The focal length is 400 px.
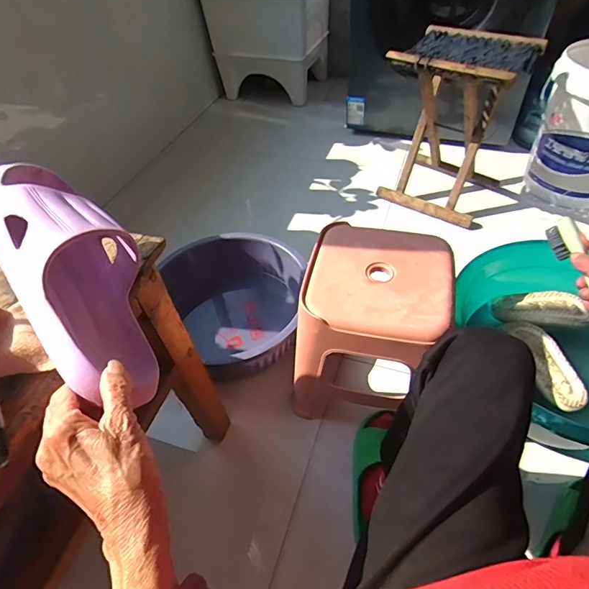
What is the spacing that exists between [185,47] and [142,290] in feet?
5.345

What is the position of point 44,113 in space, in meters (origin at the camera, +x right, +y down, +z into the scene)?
(-1.181, -0.852, 1.923)

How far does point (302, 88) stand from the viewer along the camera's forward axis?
5.558ft

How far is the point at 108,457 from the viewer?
0.258 m

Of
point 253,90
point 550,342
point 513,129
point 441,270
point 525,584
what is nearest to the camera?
point 525,584

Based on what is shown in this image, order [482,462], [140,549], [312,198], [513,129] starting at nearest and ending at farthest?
[140,549] → [482,462] → [312,198] → [513,129]

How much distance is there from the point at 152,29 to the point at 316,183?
1.007 m

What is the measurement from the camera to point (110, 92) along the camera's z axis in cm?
186.8

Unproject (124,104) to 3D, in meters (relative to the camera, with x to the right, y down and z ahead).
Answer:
(-0.799, -0.891, 1.907)

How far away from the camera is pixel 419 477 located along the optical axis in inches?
13.96

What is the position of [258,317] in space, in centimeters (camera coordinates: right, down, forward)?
(-8.8, 5.6, 98.9)

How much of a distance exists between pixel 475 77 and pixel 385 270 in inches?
22.89

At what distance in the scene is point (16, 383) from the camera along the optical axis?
1.161 ft

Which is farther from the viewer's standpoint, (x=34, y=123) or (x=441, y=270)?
(x=34, y=123)

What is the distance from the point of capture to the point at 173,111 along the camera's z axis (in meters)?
1.912

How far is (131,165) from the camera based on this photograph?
6.868 ft

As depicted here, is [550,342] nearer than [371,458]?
No

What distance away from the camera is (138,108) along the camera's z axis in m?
1.914

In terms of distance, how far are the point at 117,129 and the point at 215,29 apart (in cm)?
69.7

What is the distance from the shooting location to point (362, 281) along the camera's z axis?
666mm

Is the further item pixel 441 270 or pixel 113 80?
pixel 113 80

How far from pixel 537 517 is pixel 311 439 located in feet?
1.365

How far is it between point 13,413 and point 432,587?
0.355m
